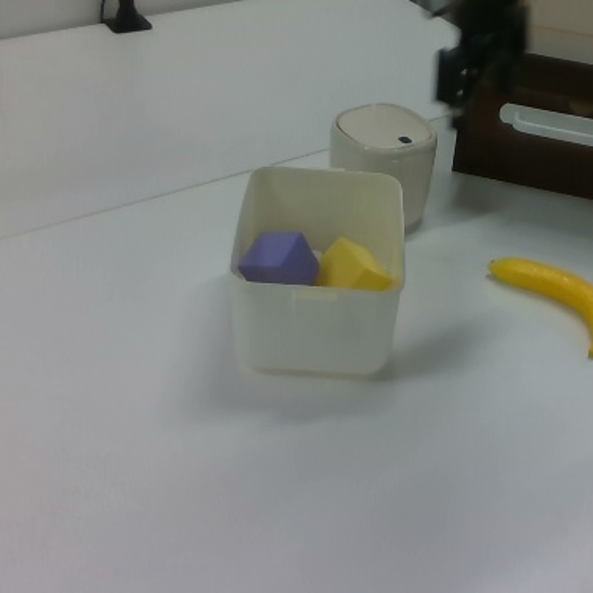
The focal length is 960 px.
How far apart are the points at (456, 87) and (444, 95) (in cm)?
2.0
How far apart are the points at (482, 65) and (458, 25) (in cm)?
4.9
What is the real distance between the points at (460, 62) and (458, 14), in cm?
4.8
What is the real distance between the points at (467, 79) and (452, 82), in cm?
3.2
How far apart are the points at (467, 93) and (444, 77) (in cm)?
3.9
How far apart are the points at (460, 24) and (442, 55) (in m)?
0.037
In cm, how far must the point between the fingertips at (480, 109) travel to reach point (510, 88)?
4.6
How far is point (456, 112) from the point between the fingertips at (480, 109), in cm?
6.4
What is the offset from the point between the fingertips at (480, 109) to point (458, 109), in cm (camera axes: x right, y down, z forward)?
-2.8, 0.6, -5.8
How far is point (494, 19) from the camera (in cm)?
94.3
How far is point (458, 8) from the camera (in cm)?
94.9
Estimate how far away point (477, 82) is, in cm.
98.8
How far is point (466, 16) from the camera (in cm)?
94.7
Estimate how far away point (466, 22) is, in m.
0.951
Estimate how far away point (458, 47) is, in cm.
96.4
